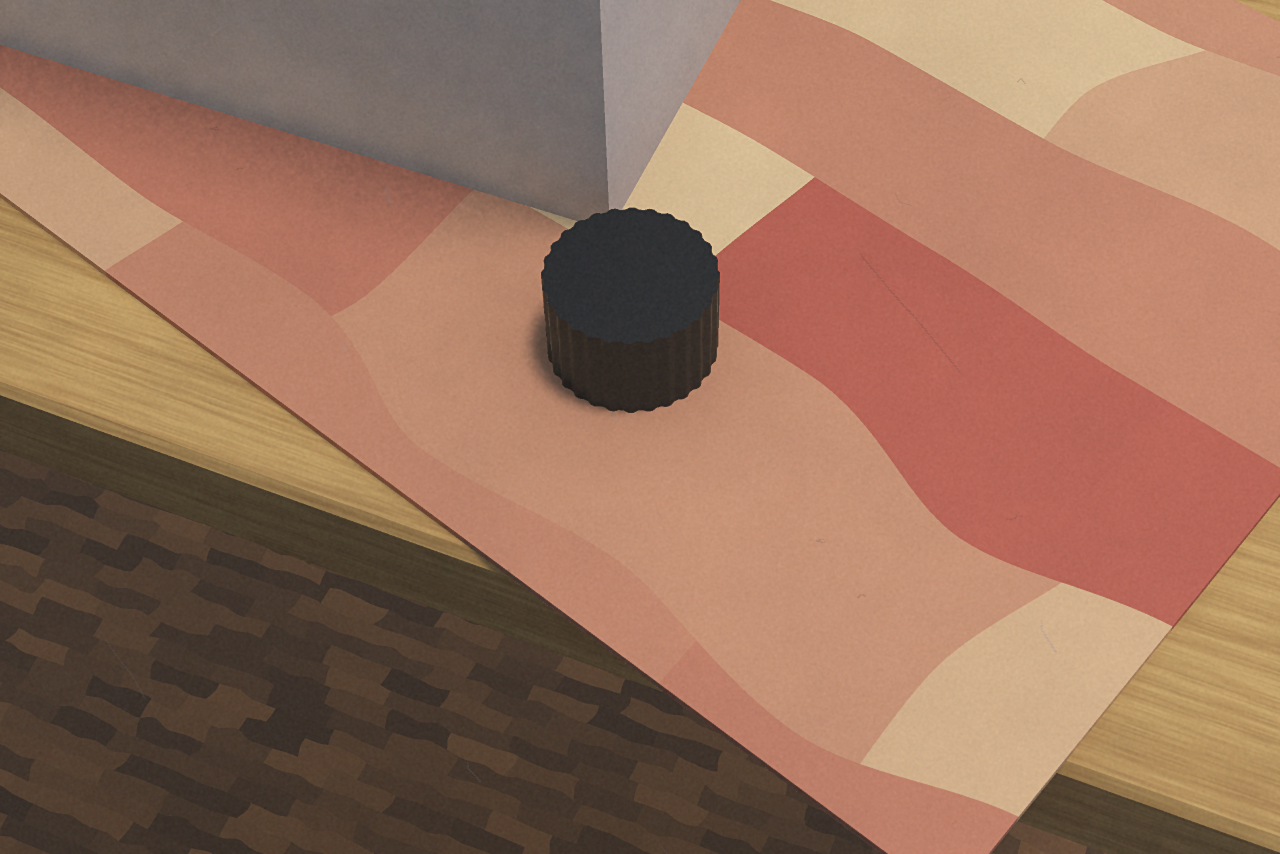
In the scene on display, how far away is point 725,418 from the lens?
0.419m

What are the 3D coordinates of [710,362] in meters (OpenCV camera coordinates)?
(0.015, -0.013, 0.423)

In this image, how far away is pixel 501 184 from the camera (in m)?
0.452

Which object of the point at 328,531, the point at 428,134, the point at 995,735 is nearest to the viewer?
the point at 995,735

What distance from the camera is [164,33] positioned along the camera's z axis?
45.9 centimetres

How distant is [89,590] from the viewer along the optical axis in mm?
1360

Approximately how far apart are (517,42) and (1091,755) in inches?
7.07

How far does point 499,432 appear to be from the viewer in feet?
1.371

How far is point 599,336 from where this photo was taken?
1.323 feet

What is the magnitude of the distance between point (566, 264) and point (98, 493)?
1.057m

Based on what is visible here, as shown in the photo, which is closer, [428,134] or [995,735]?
[995,735]

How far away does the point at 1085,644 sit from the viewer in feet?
1.268

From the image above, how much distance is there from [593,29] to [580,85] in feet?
0.055

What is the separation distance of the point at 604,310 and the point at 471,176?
0.065 meters

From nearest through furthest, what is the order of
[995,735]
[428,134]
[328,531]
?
[995,735] → [328,531] → [428,134]

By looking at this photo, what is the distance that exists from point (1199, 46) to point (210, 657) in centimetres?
97.2

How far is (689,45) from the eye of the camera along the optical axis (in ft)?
1.520

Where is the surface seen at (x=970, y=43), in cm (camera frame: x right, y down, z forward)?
(7.8, -9.1, 48.3)

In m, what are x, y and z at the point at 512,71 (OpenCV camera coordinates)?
(-0.026, -0.073, 0.422)

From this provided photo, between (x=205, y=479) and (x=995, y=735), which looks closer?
(x=995, y=735)

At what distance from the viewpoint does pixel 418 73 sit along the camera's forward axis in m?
0.434

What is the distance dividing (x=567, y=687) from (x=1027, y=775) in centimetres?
95.3
